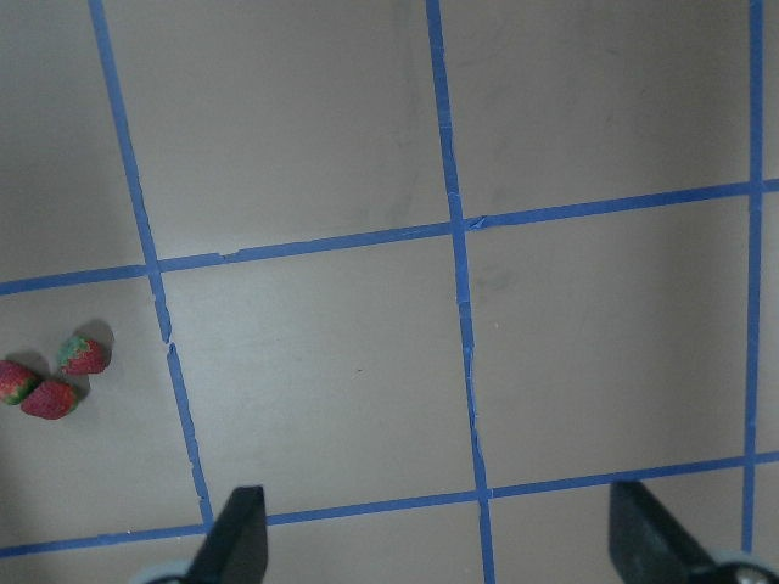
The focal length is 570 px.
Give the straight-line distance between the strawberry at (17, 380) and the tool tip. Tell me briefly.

Roughly 42.1 cm.

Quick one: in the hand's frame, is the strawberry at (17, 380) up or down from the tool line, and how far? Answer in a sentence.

It's 4.0 cm down in the gripper's frame.

